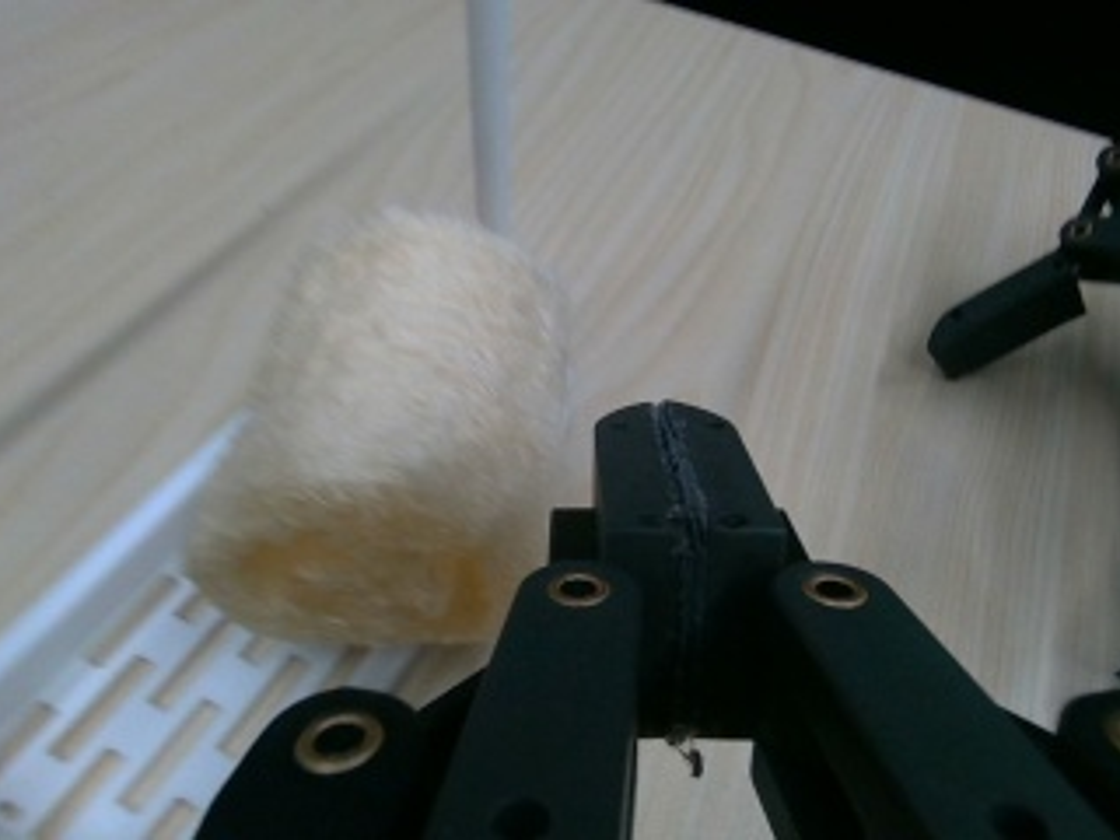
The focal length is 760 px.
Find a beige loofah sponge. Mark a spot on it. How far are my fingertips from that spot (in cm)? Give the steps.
Where the fingertips would meet: pixel (656, 470), depth ≈ 11.4 cm
Beige loofah sponge: pixel (372, 516), depth ≈ 12.1 cm
Forward = object depth - fingertip depth = 12.1 - 11.4 = 0.7 cm
Right of the fingertips ≈ -4.5 cm
Down from the fingertips ≈ 0.8 cm
Distance = √(forward² + right² + down²) = √(0.7² + (-4.5)² + 0.8²) = 4.6 cm
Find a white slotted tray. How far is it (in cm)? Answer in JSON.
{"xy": [89, 729], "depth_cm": 14.9}
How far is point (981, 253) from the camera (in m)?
0.27
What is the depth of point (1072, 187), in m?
0.30
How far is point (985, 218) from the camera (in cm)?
28.0
